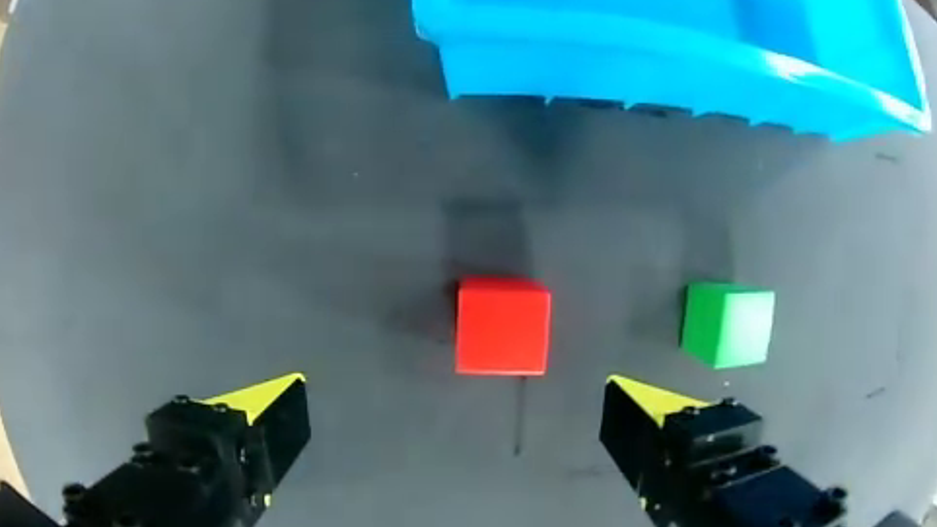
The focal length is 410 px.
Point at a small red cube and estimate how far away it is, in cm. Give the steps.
Location: (502, 312)
Edge pixels: (457, 325), (549, 325)
Apparent size = 549 - 457 = 92 px
Actual size: about 3.0 cm
Depth = focal length * actual size / apparent size = 410 * 3.0 / 92 = 13.4 cm
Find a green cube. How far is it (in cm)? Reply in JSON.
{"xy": [728, 329], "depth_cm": 12.5}
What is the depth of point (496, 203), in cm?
15.6
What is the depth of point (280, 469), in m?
0.081
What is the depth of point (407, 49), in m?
0.157
